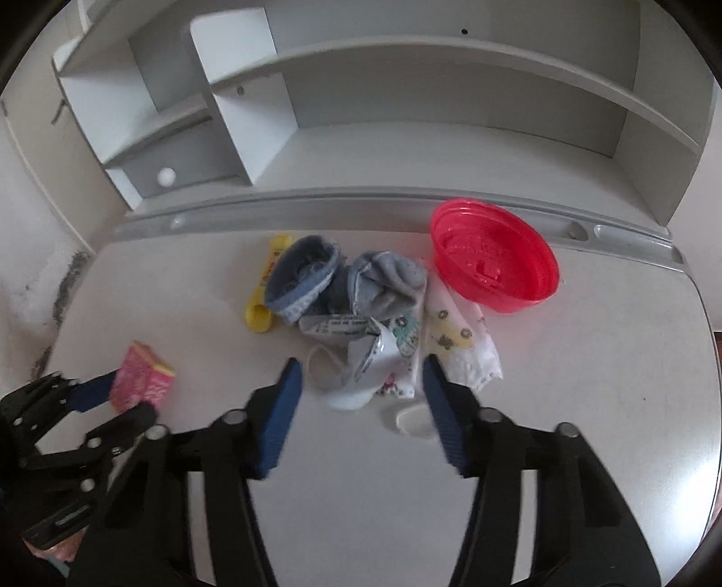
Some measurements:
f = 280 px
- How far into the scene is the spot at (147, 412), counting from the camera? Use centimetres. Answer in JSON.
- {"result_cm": 11.5}
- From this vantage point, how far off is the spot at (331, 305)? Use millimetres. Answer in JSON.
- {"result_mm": 142}
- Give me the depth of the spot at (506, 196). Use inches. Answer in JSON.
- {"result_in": 8.2}
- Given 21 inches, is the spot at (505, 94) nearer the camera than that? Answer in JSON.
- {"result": true}
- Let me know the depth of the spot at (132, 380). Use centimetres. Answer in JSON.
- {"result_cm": 12.4}
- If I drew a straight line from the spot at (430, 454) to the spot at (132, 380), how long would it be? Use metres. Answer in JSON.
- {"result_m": 0.182}
